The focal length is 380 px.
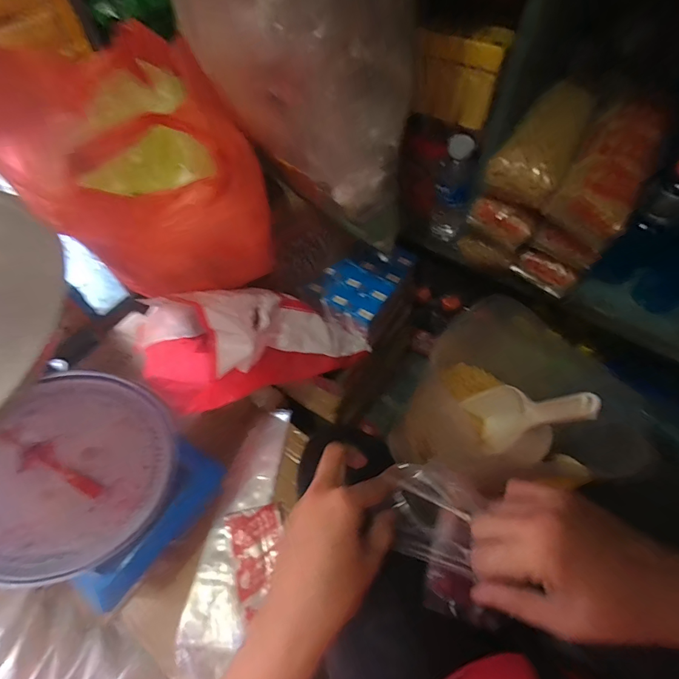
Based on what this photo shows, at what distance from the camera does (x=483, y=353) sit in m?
0.87

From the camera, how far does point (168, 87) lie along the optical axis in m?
0.35

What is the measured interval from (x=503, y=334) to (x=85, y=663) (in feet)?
2.92

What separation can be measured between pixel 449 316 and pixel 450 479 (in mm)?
573

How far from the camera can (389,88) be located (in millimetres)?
359

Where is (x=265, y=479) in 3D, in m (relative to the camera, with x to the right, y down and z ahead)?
(-0.120, 0.227, 0.620)

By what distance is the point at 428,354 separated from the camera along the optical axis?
0.91 meters

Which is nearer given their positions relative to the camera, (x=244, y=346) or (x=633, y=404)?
(x=244, y=346)

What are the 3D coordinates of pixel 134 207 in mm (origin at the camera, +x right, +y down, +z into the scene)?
(-162, -104, 302)

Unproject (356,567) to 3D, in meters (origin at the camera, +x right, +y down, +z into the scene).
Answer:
(0.011, 0.144, 0.242)

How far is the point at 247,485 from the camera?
613 mm

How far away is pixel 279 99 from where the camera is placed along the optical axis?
0.35m

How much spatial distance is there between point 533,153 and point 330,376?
0.40 m

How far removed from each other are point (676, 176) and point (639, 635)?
1.723ft

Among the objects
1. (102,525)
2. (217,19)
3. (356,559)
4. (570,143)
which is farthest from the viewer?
(570,143)

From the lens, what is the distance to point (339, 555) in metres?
0.24

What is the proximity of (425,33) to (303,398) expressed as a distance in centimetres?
57.9

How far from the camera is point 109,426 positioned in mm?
427

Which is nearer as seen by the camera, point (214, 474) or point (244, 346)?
point (244, 346)

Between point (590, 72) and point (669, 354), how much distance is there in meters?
0.40

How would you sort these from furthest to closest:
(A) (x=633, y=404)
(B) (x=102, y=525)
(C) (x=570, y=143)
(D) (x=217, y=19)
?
(A) (x=633, y=404) > (C) (x=570, y=143) > (B) (x=102, y=525) > (D) (x=217, y=19)

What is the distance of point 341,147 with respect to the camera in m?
0.39

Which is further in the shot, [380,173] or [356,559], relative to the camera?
[380,173]
